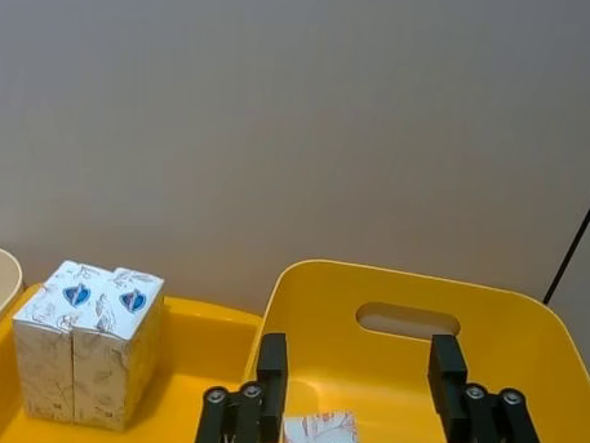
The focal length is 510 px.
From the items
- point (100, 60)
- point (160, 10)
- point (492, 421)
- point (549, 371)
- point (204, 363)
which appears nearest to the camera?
point (492, 421)

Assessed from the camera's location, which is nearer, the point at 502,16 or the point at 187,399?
the point at 502,16

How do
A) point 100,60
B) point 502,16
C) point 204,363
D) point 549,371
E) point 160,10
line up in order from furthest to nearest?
1. point 204,363
2. point 549,371
3. point 100,60
4. point 160,10
5. point 502,16

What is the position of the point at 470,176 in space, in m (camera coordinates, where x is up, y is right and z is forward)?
(0.029, 0.111, 0.316)

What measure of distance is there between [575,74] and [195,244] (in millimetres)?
269

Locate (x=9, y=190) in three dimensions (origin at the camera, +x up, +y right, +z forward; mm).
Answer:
(22, -203, 376)

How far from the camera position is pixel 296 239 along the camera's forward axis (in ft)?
1.19

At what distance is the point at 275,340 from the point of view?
16.5 cm

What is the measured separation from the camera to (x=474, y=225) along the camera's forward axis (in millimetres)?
335

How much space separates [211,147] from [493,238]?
198 mm

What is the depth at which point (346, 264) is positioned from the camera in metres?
0.36

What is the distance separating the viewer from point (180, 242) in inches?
14.92

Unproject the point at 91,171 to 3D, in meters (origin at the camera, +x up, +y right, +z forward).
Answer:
(0.034, -0.138, 0.357)

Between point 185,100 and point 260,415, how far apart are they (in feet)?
0.75

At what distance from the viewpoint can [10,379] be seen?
349mm

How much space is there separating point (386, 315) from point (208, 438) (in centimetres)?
26.8

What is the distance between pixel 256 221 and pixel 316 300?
7.5 centimetres

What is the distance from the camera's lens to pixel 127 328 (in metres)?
0.31

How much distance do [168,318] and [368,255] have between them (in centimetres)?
15.4

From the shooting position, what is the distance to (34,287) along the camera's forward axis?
376mm

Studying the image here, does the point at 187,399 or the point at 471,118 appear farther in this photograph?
the point at 187,399

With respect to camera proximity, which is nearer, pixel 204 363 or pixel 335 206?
pixel 335 206

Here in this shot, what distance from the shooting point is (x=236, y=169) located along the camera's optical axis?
0.34 meters
